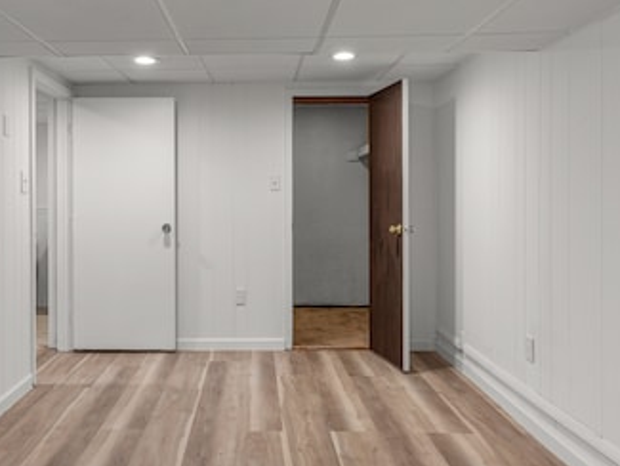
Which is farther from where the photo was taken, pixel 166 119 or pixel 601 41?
pixel 166 119

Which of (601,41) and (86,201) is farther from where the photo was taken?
(86,201)

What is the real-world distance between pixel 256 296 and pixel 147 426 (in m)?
1.89

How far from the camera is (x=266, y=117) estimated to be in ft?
16.6

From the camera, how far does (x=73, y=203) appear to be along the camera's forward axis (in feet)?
15.8

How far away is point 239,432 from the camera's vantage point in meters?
3.33

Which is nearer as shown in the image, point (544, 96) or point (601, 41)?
point (601, 41)

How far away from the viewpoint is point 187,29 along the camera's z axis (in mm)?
2660

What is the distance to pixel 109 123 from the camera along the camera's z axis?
15.8ft

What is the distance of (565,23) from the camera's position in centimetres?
278

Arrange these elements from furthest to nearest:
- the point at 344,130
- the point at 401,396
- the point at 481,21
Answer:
the point at 344,130 → the point at 401,396 → the point at 481,21

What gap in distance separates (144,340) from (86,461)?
208cm

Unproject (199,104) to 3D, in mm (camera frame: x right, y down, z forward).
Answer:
(-856, -989, 5007)

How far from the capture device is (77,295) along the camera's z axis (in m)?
4.86

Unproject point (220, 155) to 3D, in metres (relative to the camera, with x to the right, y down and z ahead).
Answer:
(-0.70, -0.59, 5.04)

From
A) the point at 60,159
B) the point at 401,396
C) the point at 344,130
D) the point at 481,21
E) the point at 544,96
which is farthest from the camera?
the point at 344,130

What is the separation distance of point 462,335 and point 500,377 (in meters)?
0.79

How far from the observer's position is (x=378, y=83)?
5087mm

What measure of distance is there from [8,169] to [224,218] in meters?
1.84

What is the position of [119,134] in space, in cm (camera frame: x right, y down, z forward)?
(-144, -74, 483)

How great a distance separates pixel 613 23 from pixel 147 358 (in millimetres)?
3569

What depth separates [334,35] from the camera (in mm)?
2842

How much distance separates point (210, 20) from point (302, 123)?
503 centimetres
